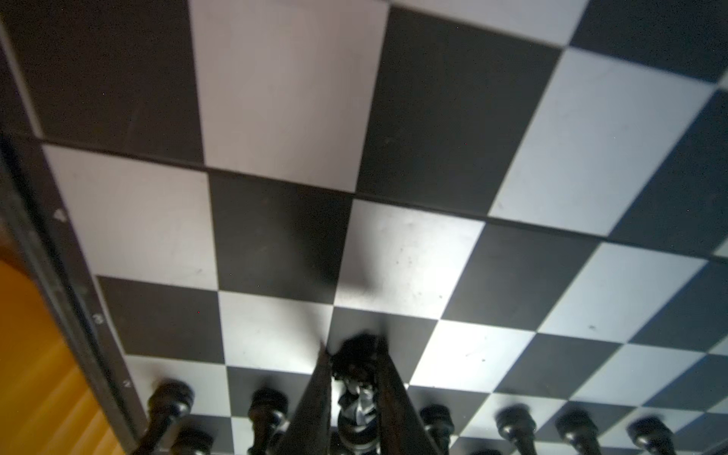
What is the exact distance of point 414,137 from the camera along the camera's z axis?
0.190 ft

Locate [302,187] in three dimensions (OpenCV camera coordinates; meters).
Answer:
(-0.013, -0.008, 0.063)

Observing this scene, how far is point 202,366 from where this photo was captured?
96 mm

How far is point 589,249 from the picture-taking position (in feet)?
0.240

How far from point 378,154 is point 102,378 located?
12.9 cm

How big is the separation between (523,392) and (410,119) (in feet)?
0.383

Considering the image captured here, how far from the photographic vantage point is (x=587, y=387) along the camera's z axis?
106 millimetres

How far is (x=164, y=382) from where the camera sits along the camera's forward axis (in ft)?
0.330

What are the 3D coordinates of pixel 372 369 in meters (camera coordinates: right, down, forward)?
(0.006, 0.049, 0.091)

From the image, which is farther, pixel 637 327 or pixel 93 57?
pixel 637 327

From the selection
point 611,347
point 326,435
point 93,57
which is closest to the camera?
point 93,57

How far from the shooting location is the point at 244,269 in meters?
0.075

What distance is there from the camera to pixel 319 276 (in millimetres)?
76

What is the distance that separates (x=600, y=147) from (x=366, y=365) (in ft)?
0.294

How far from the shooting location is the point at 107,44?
0.161ft

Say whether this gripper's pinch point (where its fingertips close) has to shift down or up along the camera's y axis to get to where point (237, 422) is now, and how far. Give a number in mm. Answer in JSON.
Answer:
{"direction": "down", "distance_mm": 33}

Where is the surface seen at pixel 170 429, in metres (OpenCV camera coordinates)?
(-0.085, 0.090, 0.118)

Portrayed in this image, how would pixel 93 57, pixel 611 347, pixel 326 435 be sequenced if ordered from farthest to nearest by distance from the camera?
1. pixel 611 347
2. pixel 326 435
3. pixel 93 57

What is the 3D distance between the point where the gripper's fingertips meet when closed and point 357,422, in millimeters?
19

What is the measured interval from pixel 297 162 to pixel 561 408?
14.8 cm

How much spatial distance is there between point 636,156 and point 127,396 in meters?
0.185

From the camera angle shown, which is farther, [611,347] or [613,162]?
[611,347]

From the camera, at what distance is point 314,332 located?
87mm

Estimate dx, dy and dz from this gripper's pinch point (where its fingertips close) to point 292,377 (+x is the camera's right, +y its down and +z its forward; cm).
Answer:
(-2.4, 0.5, 0.5)

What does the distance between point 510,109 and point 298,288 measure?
0.230 ft

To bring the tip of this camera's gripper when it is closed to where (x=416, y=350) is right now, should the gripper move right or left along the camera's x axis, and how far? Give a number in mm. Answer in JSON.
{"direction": "right", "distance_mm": 23}
